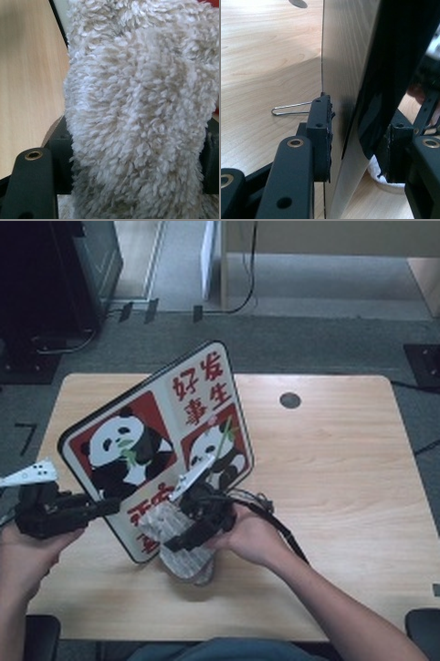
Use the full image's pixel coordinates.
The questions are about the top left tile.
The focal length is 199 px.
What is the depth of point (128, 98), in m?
0.068
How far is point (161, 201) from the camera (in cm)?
6.8
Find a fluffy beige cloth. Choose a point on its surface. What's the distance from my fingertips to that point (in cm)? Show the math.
Where the fingertips would meet: at (133, 120), depth ≈ 11.2 cm
Fluffy beige cloth: at (143, 101), depth ≈ 6.7 cm
Forward = object depth − fingertip depth = 6.7 − 11.2 = -4.5 cm
Right of the fingertips ≈ 0.0 cm
Down from the fingertips ≈ -0.9 cm
Straight-line distance = √(forward² + right² + down²) = √((-4.5)² + 0.0² + (-0.9)²) = 4.6 cm
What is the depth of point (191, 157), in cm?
7.1
